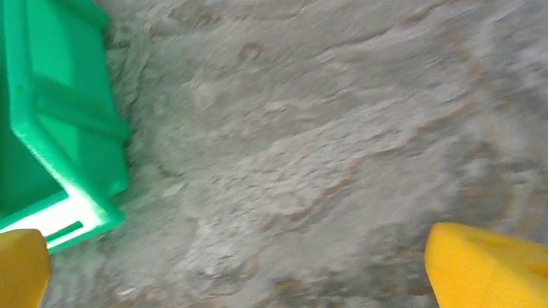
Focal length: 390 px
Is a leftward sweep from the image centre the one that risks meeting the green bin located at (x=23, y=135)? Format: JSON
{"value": "yes"}
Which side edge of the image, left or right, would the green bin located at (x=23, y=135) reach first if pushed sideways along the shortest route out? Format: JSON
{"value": "left"}
